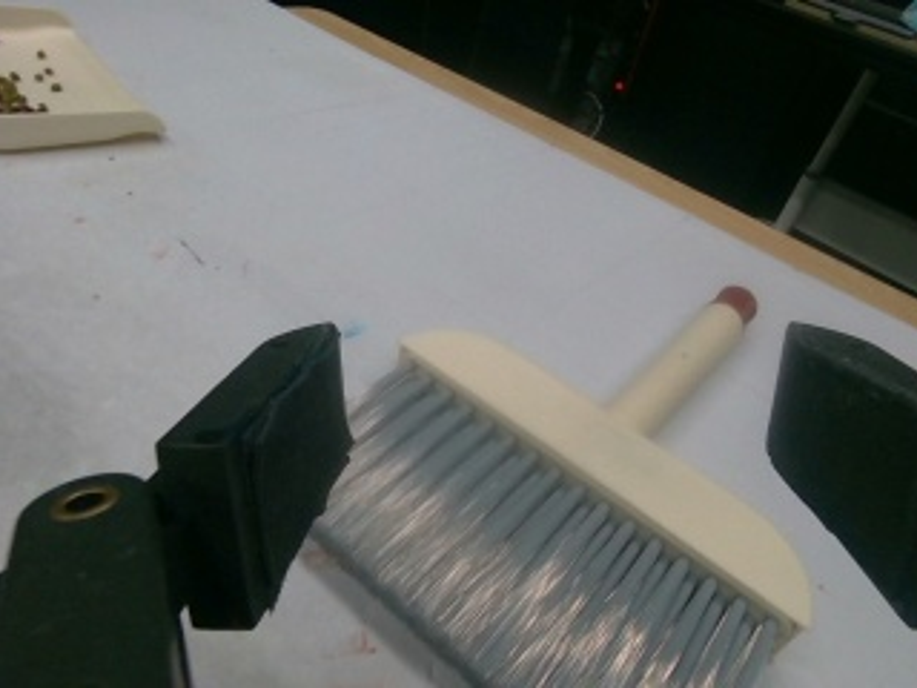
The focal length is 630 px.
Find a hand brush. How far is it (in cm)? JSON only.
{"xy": [574, 566], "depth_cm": 18.4}
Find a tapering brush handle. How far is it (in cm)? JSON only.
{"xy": [660, 388], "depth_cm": 25.0}
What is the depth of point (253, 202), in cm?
32.6
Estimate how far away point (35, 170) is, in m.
0.303
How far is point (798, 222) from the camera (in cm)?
158.6
